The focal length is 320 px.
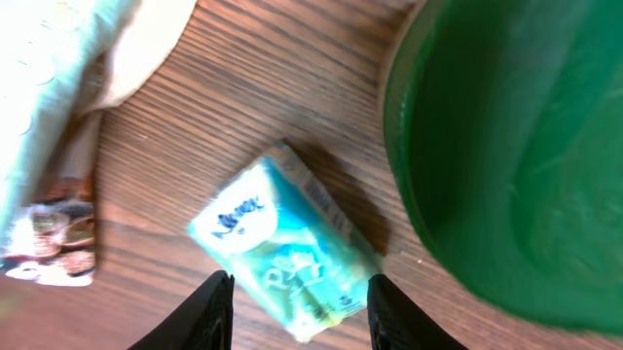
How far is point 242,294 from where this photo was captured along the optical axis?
174 millimetres

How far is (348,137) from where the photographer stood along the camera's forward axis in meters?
0.13

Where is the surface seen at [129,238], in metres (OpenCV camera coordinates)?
(-0.100, 0.037, 0.176)

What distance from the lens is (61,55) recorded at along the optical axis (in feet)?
0.34

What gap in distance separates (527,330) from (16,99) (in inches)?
8.94

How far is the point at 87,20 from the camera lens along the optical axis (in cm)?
10.4

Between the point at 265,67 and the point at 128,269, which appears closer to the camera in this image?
the point at 265,67

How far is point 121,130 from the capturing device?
0.499ft

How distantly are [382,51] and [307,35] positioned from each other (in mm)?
29

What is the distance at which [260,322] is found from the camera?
0.18 metres

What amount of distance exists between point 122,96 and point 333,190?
0.335ft

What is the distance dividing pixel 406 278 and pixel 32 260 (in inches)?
7.50

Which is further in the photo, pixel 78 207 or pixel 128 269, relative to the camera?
pixel 128 269

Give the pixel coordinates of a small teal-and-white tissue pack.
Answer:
[287,242]

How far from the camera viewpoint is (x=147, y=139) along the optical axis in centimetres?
15.1

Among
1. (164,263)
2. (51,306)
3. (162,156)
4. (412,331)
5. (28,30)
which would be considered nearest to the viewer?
(412,331)

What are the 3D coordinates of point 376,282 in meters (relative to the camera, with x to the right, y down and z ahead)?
(0.018, 0.030, 0.086)

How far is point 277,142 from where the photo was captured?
0.14m
